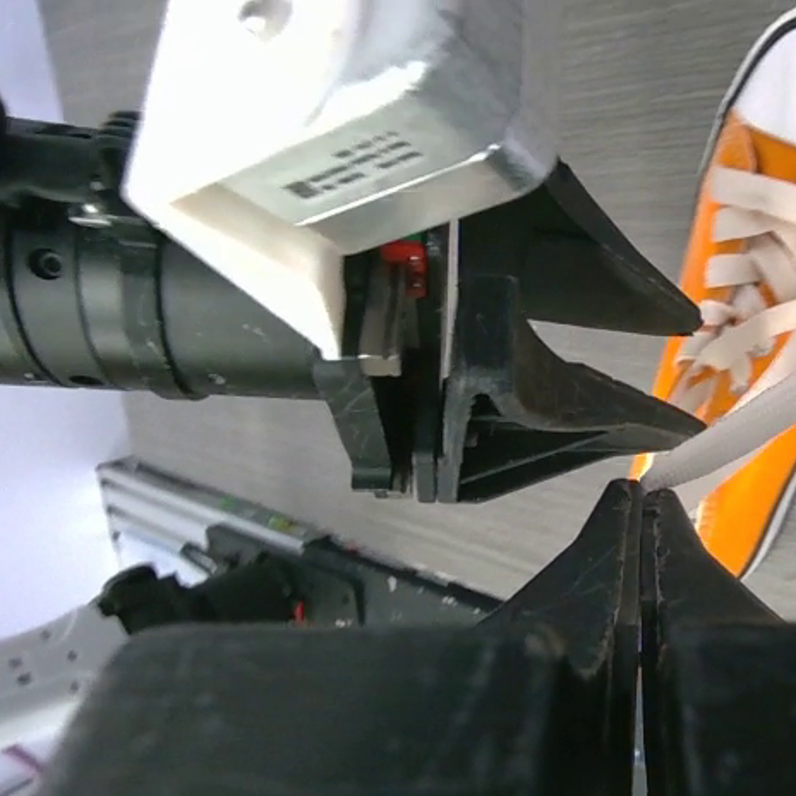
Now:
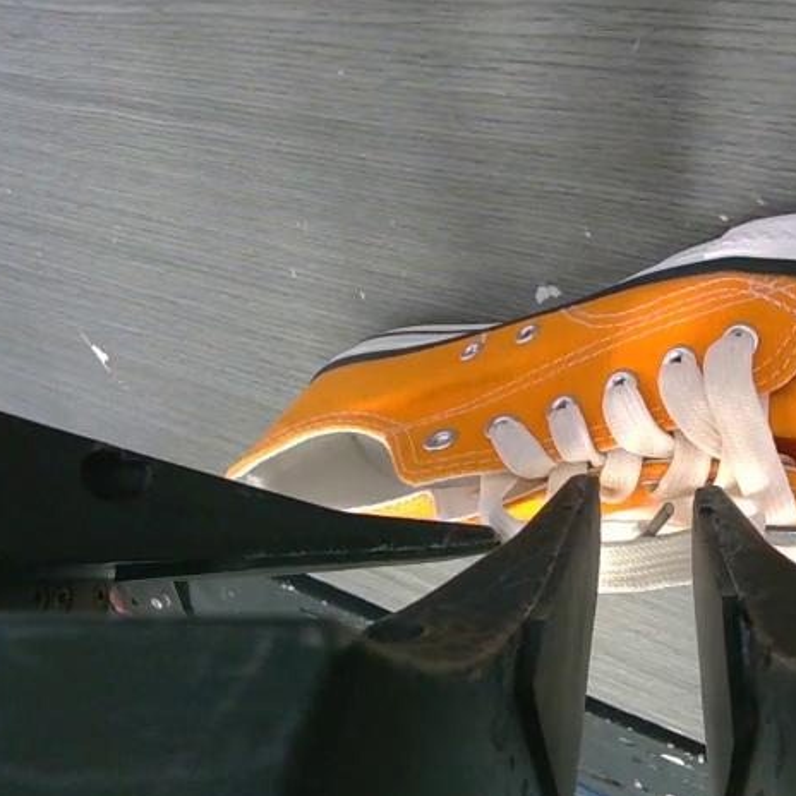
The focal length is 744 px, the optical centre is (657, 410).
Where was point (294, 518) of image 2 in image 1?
moved
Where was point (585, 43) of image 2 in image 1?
[691, 130]
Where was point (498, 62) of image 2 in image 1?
[635, 150]
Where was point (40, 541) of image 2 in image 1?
moved
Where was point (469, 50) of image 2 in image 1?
[617, 146]
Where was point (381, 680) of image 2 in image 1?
on the gripper
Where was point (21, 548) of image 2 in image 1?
moved
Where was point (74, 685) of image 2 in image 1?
on the gripper
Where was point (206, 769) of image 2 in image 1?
on the gripper
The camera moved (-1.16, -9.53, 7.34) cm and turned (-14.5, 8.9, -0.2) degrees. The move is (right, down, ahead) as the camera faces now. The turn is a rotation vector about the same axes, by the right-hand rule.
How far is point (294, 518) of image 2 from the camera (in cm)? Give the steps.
Match in image 1: it moved, so can't triangulate
Depth ≈ 13.0 cm
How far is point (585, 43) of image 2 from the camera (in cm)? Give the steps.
Match in image 1: (691, 130)
Lens distortion: small
Corrected for the turn = (691, 130) rotated by (14.5, -8.9, 0.2) degrees = (572, -116)
Parallax in y = -116 − 43 = -159 px
Pixels from centre = -116 − 410 = -526 px
Depth = (focal length × move down − pixels from centre × move ahead) ÷ parallax = (744 × (-9.53) − (-526) × 7.34) ÷ (-159) = (-7090.32 − (-3860.84)) ÷ (-159) = -3229.48 ÷ (-159) = 20.3 cm
